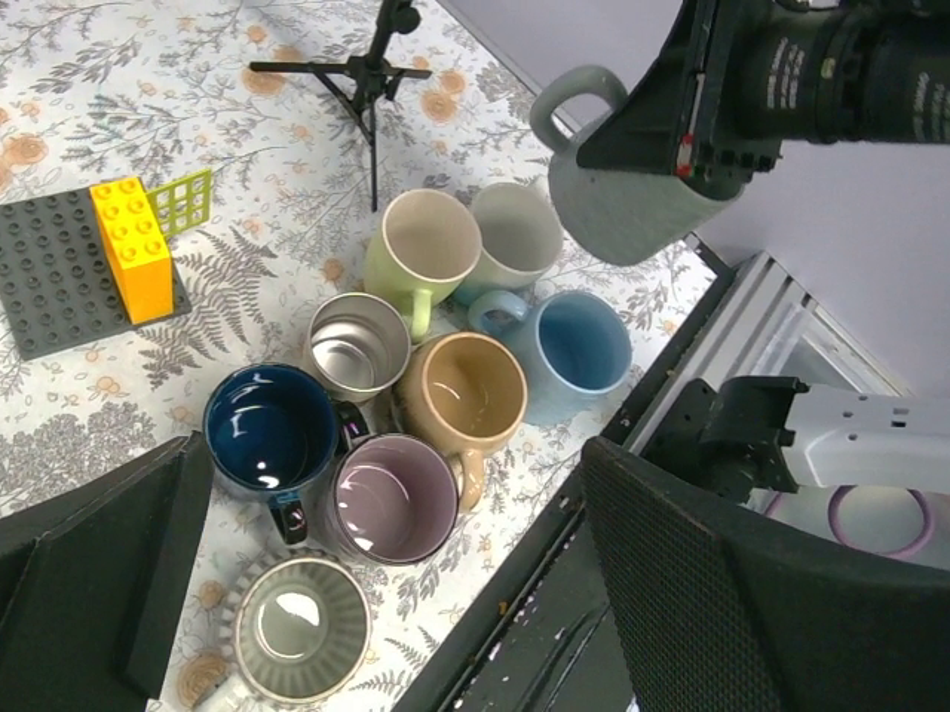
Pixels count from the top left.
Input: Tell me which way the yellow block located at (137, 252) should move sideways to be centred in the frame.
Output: right
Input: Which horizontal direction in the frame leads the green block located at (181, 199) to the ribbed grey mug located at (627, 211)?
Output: right
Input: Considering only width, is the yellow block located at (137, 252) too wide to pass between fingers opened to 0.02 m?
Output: yes
